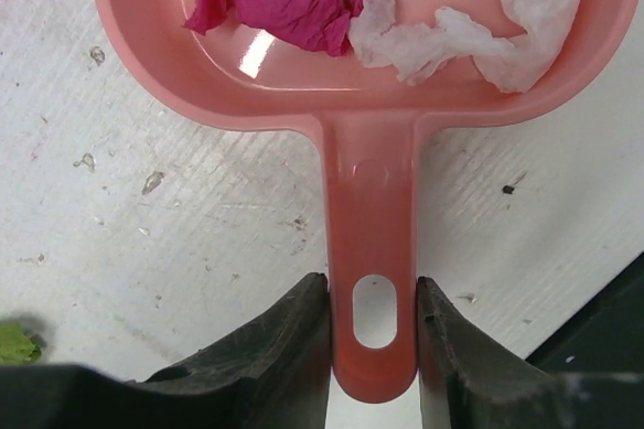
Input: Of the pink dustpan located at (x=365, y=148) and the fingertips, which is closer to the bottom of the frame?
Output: the fingertips
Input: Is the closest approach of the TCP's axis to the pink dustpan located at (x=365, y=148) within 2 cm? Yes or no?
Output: no
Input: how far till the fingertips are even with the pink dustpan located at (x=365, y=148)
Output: ~13 mm
